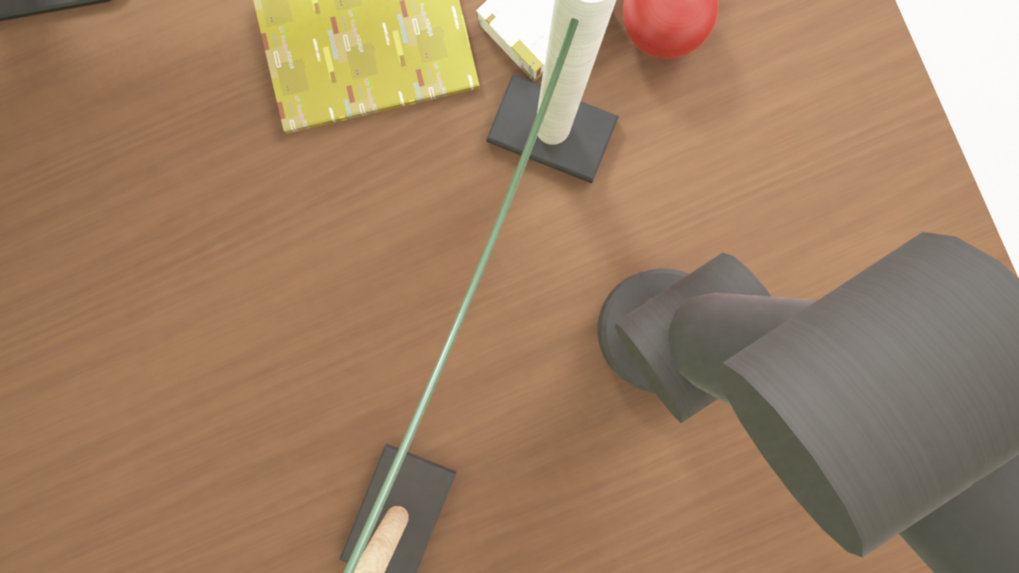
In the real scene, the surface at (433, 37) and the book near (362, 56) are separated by 6.2cm, point to point.
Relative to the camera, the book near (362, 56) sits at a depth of 66.7cm.
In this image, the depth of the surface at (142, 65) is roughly 67.7cm.
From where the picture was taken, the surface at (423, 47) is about 66.7cm away.
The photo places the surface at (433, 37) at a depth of 66.7cm.
